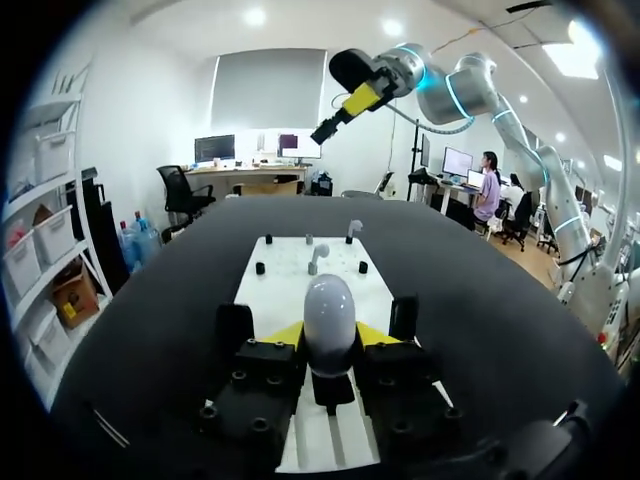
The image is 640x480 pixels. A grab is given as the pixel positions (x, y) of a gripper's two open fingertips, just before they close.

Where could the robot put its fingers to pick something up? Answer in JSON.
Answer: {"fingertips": [[299, 273], [335, 261]]}

